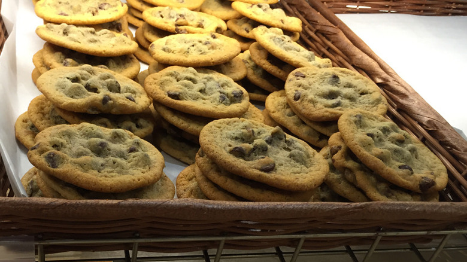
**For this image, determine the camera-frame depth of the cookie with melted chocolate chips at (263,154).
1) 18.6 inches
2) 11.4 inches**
1) 18.6 inches

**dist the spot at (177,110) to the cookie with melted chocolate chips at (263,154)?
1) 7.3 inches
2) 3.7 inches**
2) 3.7 inches

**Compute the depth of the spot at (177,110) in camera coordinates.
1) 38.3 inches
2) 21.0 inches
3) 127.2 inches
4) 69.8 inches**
2) 21.0 inches

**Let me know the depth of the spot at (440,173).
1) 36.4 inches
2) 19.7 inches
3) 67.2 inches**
2) 19.7 inches

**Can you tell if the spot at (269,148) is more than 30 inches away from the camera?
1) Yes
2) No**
2) No

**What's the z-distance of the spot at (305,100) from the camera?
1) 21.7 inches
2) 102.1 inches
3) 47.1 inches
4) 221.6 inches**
1) 21.7 inches

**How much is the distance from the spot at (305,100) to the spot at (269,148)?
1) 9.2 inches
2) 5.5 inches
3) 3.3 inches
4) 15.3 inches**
3) 3.3 inches

